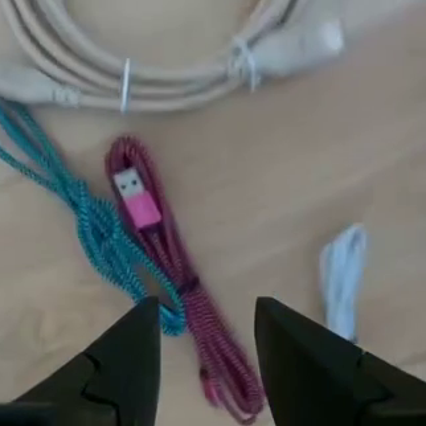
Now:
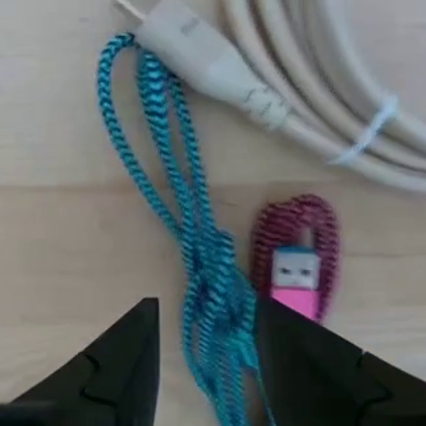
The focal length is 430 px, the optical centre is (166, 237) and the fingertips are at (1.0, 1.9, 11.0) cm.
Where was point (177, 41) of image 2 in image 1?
[2, 84]
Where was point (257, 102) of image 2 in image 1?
[60, 96]
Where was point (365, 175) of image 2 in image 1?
[143, 111]
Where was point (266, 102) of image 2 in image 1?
[65, 94]
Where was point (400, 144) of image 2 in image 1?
[152, 85]
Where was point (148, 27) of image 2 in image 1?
out of view
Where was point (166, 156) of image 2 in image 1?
[31, 151]
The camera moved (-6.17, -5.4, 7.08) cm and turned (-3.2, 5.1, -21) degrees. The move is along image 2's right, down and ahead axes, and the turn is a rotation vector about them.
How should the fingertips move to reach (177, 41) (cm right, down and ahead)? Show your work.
Same point in image 1: (2, 84)
Lens distortion: small
Without the rotation = (2, 84) rotated by (3.2, -5.1, 21) degrees = (28, -8)
Shift in x = 28 − 177 = -149 px
Pixels from centre = 28 − 166 = -138 px
Depth = (focal length × move right − pixels from centre × move ahead) / shift = (430 × (-6.17) − (-138) × 7.08) / (-149) = (-2653.1 − (-977.04)) / (-149) = -1676.06 / (-149) = 11.2 cm
Right of the camera = (x − centre x) × depth / focal length = (177 − 166) × 11.2 / 430 = 0.3 cm
Down from the camera = (y − centre y) × depth / focal length = (41 − 237) × 11.2 / 430 = -5.1 cm
Offset = (right, down, depth) − fingertips = (0.3, -5.1, 11.2) − (1.0, 1.9, 11.0) = (-0.7, -7.0, 0.2) cm
Between the fingers? no
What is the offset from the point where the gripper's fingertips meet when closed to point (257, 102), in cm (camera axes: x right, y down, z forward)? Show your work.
Same point in image 1: (60, 96)
Lens distortion: small
Without the rotation = (60, 96) rotated by (3.2, -5.1, 21) degrees = (82, 29)
Shift in x = 82 − 257 = -175 px
Pixels from centre = 82 − 166 = -84 px
Depth = (focal length × move right − pixels from centre × move ahead) / shift = (430 × (-6.17) − (-84) × 7.08) / (-175) = (-2653.1 − (-594.72)) / (-175) = -2058.38 / (-175) = 11.8 cm
Right of the camera = (x − centre x) × depth / focal length = (257 − 166) × 11.8 / 430 = 2.5 cm
Down from the camera = (y − centre y) × depth / focal length = (102 − 237) × 11.8 / 430 = -3.7 cm
Offset = (right, down, depth) − fingertips = (2.5, -3.7, 11.8) − (1.0, 1.9, 11.0) = (1.5, -5.6, 0.8) cm
Between the fingers? no
